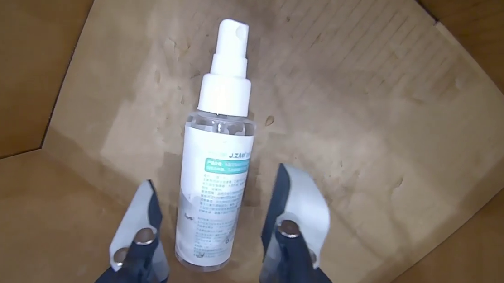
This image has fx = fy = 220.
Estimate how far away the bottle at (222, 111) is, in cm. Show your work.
True size ≈ 14.5 cm
Edges: (197, 270), (237, 21)
Apparent size = √((237 − 197)² + (270 − 21)²) = 252 px
Depth = focal length × true size / apparent size = 220 × 14.5 / 252 = 12.7 cm
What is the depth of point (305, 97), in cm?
13.6
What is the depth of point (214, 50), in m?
0.134
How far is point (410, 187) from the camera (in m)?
0.144
